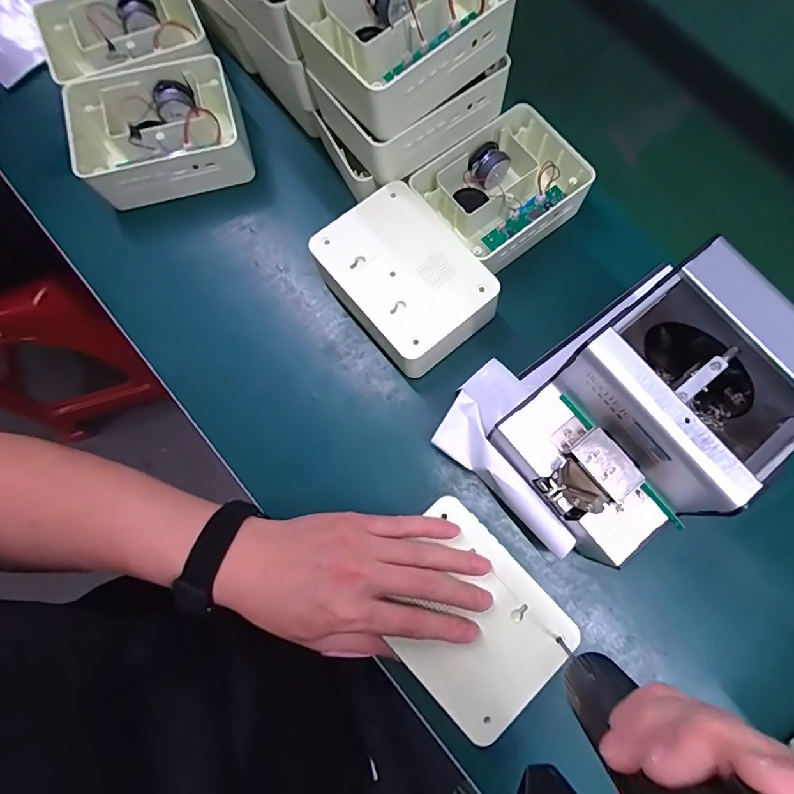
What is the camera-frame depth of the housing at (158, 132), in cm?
43.8
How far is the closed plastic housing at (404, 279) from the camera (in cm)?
40.7
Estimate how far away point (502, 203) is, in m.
0.407
